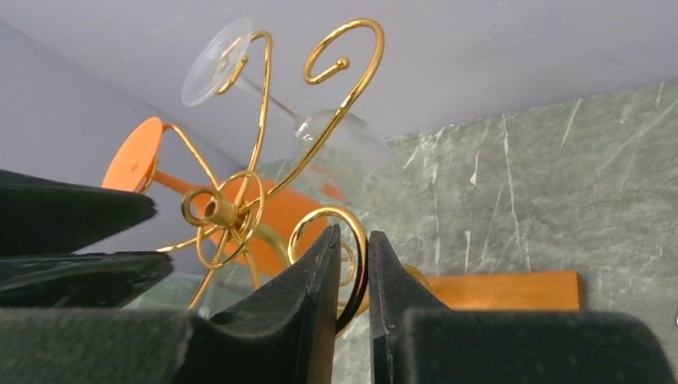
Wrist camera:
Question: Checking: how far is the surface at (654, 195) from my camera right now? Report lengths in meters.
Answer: Roughly 0.387 m.

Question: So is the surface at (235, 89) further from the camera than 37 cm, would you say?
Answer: Yes.

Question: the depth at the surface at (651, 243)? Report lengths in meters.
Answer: Roughly 0.373 m.

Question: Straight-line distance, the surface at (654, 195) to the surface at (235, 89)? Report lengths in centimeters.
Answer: Roughly 55.9 cm.

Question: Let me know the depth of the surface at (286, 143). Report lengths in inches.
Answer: Roughly 30.3 in.

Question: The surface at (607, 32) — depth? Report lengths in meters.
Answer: Roughly 0.399 m.

